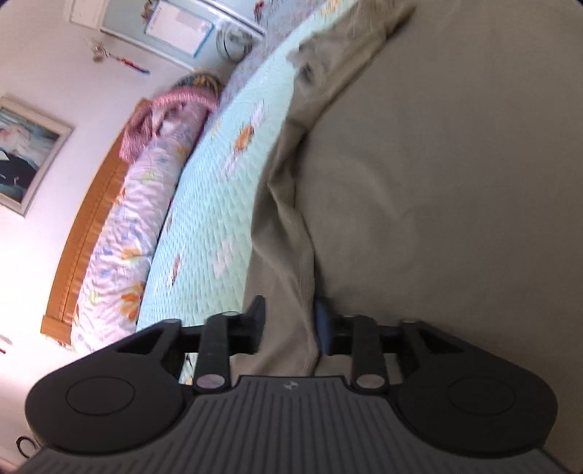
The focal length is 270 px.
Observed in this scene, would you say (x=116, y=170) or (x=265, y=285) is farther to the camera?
(x=116, y=170)

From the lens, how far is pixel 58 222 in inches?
49.02

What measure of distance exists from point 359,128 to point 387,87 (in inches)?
1.76

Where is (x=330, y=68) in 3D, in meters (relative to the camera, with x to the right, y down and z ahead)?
(0.045, -0.200, 0.277)

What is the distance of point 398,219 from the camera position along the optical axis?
14.0 cm

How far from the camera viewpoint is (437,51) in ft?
0.49

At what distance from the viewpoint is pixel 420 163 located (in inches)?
5.51

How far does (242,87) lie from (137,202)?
0.65 metres

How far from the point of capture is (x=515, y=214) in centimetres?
8.6

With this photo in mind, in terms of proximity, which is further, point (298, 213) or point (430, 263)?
point (298, 213)

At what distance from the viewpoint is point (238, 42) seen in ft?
6.24

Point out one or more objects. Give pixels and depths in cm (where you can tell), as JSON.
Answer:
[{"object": "bed cover", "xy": [218, 181]}, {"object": "flowered pillow", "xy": [145, 205], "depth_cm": 104.9}, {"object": "grey garment", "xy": [437, 181], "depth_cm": 12.7}, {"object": "wooden headboard", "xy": [87, 233], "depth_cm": 123.1}]

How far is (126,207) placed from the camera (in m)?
1.02

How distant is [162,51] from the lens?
1.93 metres

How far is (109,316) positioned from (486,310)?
3.809 feet

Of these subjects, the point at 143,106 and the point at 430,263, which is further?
the point at 143,106

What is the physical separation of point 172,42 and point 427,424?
282.6 centimetres

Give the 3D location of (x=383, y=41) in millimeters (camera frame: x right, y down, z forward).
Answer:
(93, -200, 213)
